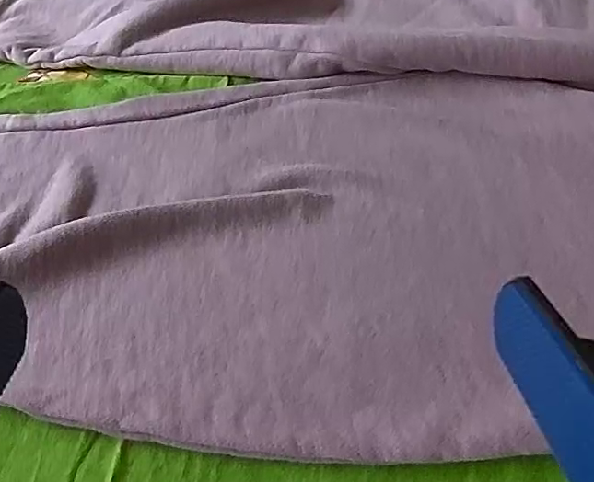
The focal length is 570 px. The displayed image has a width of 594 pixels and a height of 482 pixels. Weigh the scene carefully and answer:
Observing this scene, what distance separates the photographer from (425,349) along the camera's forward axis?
0.692 feet

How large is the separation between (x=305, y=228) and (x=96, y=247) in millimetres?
95

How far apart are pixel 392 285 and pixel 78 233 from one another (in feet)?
0.46

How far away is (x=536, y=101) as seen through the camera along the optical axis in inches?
12.42

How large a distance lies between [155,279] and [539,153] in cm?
20.5

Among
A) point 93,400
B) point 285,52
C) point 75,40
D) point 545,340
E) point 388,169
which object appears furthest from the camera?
point 75,40

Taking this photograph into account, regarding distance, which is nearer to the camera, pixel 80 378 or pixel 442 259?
pixel 80 378

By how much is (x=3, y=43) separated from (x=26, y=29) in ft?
0.14

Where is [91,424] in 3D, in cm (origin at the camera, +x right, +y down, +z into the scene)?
(-7.2, 6.9, 19.1)

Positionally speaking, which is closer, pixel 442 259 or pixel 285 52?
pixel 442 259

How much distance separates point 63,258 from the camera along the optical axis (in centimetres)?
24.2

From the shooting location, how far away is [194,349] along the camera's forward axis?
8.46 inches

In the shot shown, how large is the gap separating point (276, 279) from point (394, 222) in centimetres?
6.2

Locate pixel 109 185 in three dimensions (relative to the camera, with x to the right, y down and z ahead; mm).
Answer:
(-98, -27, 286)

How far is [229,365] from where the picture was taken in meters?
0.21

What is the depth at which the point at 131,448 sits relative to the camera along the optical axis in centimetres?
18.9

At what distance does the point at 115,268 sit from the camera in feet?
0.80

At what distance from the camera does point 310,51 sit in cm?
33.5

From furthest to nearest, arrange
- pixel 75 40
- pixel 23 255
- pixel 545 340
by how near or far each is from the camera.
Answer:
1. pixel 75 40
2. pixel 23 255
3. pixel 545 340

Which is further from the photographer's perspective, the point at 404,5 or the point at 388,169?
the point at 404,5

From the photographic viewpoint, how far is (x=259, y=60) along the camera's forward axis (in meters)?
0.34

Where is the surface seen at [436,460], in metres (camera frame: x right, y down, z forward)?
(0.047, 0.076, 0.180)

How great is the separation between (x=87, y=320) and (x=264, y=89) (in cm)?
18.2
